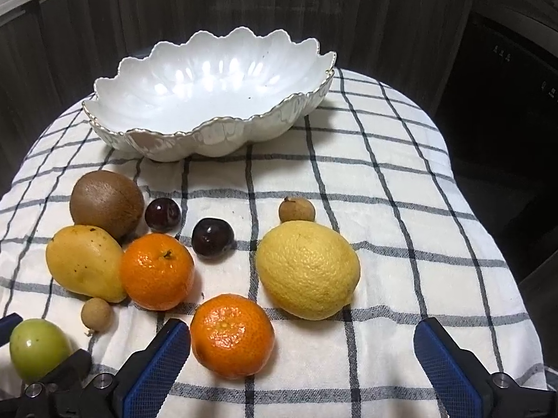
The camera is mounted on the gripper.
[request] If the kiwi at (106, 199) stays put and the lemon at (309, 270) is nudged so they touch, which way is the lemon at (309, 270) nudged, right or left, as the camera sees it?
[reply] left
[request] After rotating the image 180 degrees, would the lemon at (309, 270) be shown higher than the kiwi at (106, 199)?
[reply] yes
[request] Suppose a robot must pull the kiwi at (106, 199), not push it, so it lines up with the image centre. Which side of the kiwi at (106, 199) should the gripper hold, right or left?
[reply] right
